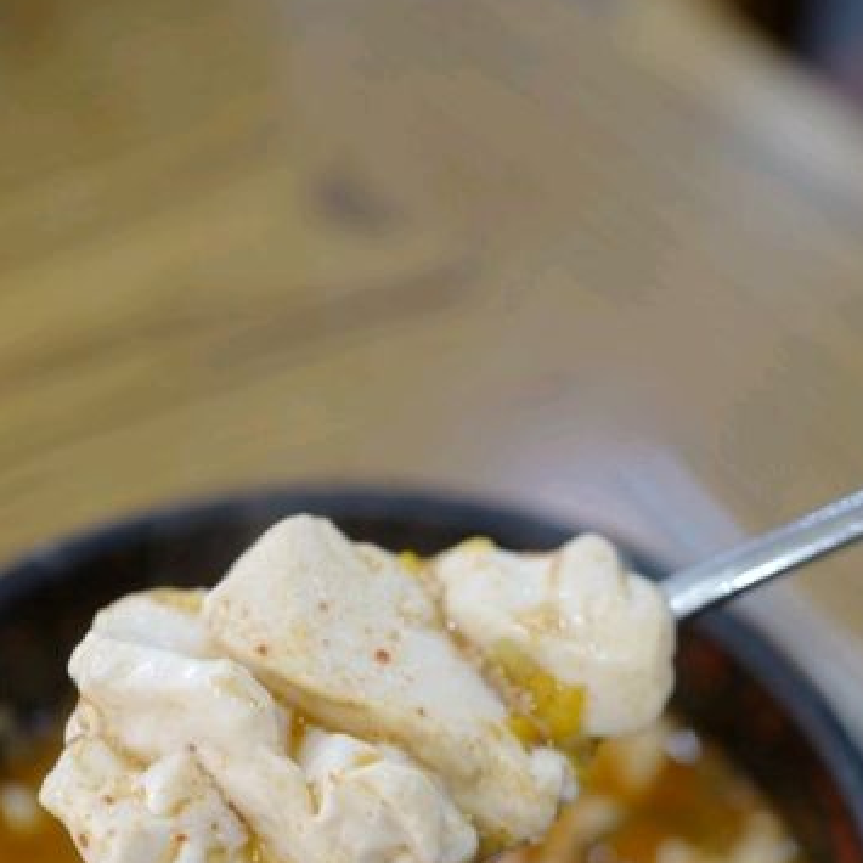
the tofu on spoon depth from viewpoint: 29 cm
